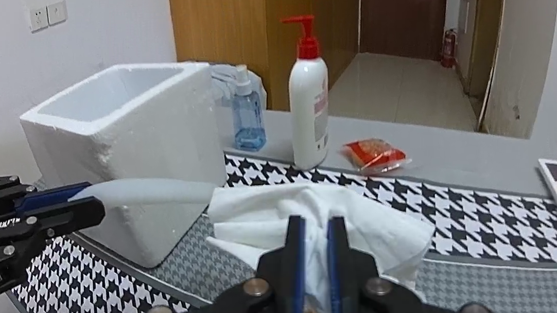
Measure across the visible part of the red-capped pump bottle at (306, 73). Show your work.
True span ≈ 19.8 cm
Opposite edges: (302, 15), (314, 166)
Span in the image = √((314 - 302)² + (166 - 15)²) = 151 px
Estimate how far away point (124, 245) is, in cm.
26.4
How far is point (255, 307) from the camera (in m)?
0.07
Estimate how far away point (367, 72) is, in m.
3.15
